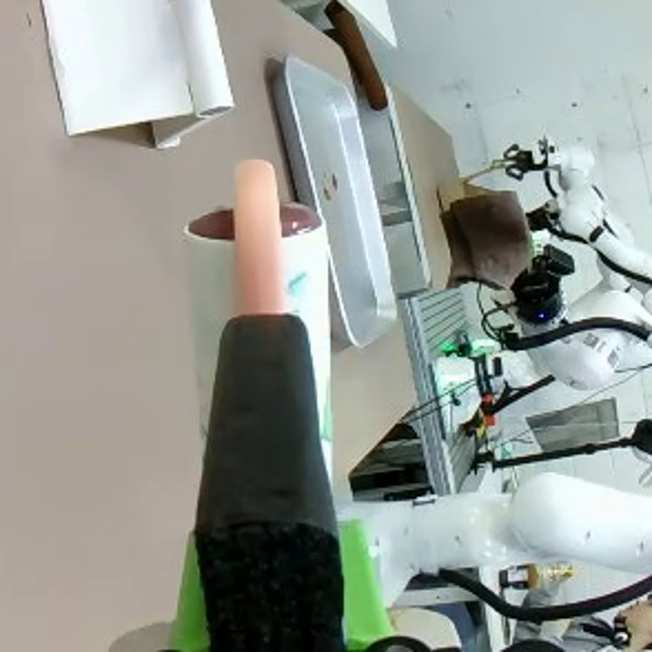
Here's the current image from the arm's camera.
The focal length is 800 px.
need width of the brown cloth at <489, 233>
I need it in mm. It's about 114 millimeters across.
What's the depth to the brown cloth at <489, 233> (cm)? Somewhere near 107.8 centimeters.
